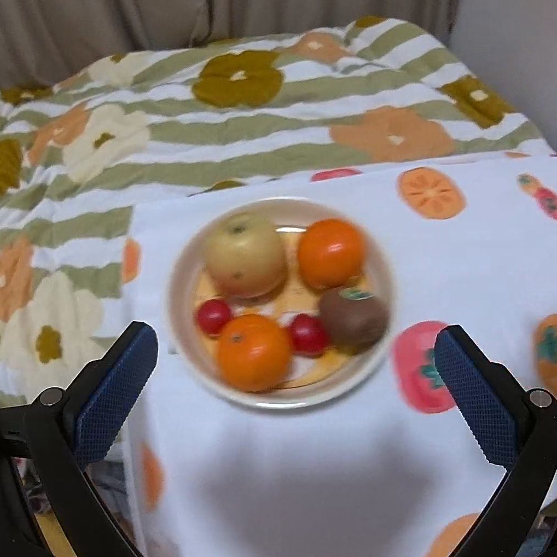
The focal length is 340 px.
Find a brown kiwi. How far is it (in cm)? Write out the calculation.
Location: (353, 315)
Edges: (319, 317), (388, 326)
Size in the image = sqrt((388 - 319)**2 + (326 - 317)**2) = 70 px
True size ~ 5.3 cm
Depth = focal length * true size / size in the image = 340 * 5.3 / 70 = 25.7 cm
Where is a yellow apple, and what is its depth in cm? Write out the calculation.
Location: (245, 254)
Edges: (236, 214), (254, 299)
Size in the image = sqrt((254 - 236)**2 + (299 - 214)**2) = 87 px
True size ~ 7.2 cm
Depth = focal length * true size / size in the image = 340 * 7.2 / 87 = 28.1 cm
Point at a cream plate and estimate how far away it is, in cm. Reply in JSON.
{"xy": [185, 246], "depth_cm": 29.8}
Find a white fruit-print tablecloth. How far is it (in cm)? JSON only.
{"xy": [300, 470], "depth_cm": 21.0}
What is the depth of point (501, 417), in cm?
6.3
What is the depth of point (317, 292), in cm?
30.0
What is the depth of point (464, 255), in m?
0.33
